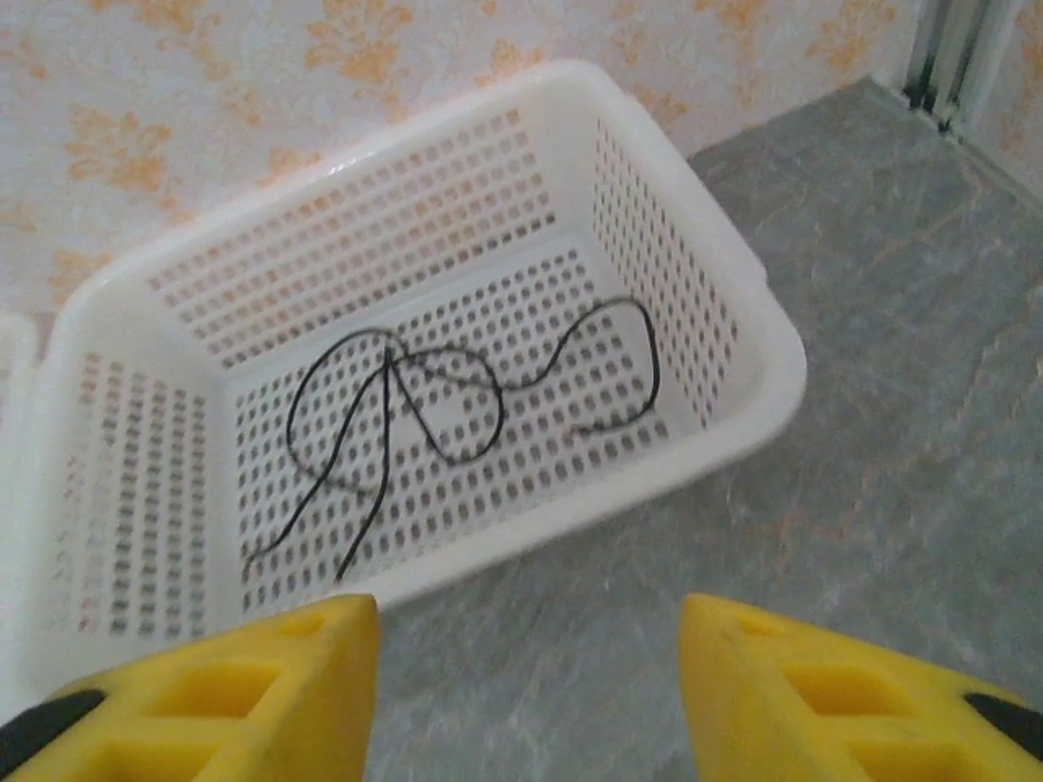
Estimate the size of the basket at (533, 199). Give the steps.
True size ~ 34.6 cm
Edges: (25, 525), (729, 223)
Apparent size = sqrt((729 - 25)**2 + (525 - 223)**2) = 766 px
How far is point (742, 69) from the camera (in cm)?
41.0
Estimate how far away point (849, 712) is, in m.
0.07
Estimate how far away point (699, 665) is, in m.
0.08
